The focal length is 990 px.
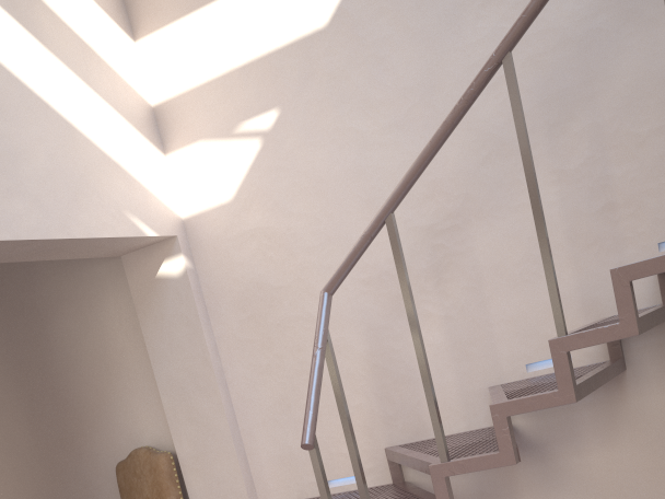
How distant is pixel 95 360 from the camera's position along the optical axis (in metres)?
5.74

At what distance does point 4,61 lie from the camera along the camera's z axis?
15.1 feet

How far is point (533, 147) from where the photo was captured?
4622 mm

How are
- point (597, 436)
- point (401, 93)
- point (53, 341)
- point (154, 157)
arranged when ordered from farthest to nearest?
point (53, 341) → point (154, 157) → point (401, 93) → point (597, 436)

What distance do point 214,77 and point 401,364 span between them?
167 centimetres

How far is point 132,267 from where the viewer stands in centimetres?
548

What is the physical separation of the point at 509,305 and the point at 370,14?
1.42 metres

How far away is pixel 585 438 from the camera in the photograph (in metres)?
4.51

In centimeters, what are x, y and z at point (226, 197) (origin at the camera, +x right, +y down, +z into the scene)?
(-53, -25, 531)

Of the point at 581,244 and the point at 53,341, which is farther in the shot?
the point at 53,341

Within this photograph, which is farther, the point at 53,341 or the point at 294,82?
the point at 53,341

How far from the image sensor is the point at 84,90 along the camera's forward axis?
5029mm

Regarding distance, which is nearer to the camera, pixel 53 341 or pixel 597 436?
pixel 597 436

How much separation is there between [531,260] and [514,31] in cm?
121

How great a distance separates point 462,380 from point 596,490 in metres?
0.81

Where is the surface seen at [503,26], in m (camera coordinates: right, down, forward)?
(0.72, -0.88, 4.68)

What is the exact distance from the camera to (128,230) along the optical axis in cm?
500

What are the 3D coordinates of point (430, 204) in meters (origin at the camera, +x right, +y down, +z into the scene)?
(0.45, -0.19, 4.83)

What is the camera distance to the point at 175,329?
538 centimetres

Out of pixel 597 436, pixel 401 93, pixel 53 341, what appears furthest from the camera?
pixel 53 341

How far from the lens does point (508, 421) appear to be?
12.2ft

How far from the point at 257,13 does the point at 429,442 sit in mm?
2157

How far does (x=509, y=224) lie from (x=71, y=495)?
307 centimetres
